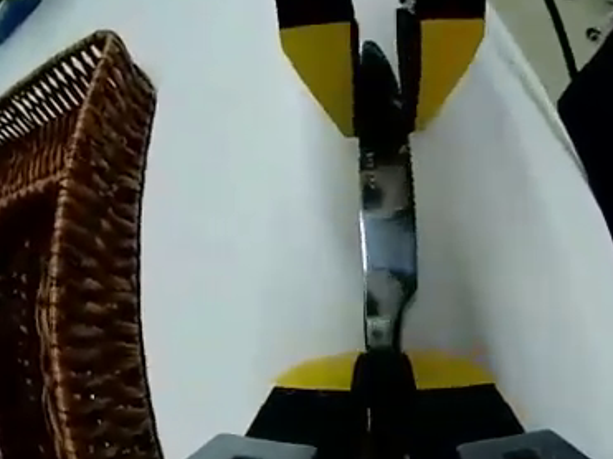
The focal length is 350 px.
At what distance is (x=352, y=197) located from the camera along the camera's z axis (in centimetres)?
14.6

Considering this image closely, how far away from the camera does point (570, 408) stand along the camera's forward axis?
97 millimetres

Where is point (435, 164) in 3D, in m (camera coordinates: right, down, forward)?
(0.056, -0.028, 0.143)

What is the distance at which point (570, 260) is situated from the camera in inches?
4.58

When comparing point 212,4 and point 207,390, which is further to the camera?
point 212,4

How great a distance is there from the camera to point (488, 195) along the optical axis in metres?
0.133

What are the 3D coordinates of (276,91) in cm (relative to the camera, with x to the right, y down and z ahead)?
(-1.7, -7.1, 17.3)

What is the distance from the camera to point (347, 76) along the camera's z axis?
95mm

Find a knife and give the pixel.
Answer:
(382,233)

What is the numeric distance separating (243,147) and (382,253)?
0.088m

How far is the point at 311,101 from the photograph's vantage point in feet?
0.546

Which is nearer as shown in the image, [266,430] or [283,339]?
[266,430]

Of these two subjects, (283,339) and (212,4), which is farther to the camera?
(212,4)

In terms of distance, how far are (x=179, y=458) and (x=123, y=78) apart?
0.185 meters

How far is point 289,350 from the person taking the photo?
131mm

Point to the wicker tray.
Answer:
(40, 296)

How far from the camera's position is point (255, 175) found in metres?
0.159

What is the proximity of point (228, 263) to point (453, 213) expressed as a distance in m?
0.097

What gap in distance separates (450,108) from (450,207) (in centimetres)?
5.2

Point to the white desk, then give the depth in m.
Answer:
(222, 215), 0.156 m
